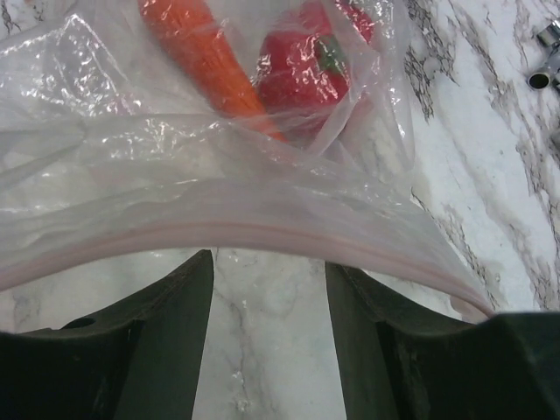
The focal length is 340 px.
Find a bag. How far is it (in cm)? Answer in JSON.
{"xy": [276, 148], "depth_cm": 24.0}
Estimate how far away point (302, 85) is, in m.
0.24
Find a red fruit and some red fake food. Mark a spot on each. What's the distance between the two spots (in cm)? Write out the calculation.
Red fruit: at (304, 79), depth ≈ 23.6 cm
Red fake food: at (184, 25), depth ≈ 22.5 cm
Difference across the image ≈ 8.6 cm
Depth difference = 23.6 − 22.5 = 1.1 cm
Distance = √(difference across the image² + depth difference²) = √(8.6² + 1.1²) = 8.7 cm
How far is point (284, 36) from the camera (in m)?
0.24
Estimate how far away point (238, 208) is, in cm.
22.6
